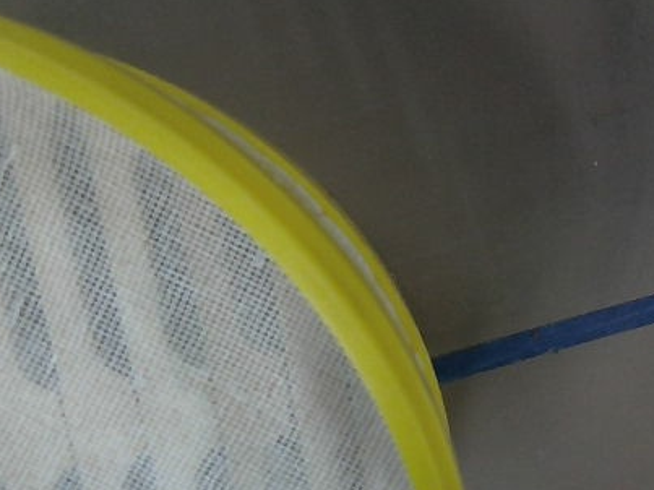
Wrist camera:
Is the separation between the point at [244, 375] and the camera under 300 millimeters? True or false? true
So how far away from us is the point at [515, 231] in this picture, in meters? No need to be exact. ~0.25 meters
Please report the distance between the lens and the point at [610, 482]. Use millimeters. ~262 millimeters
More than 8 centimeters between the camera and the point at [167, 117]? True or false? true
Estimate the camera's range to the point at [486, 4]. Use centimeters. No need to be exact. ~25 centimeters
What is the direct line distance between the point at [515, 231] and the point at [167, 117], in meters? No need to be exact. ~0.16 meters
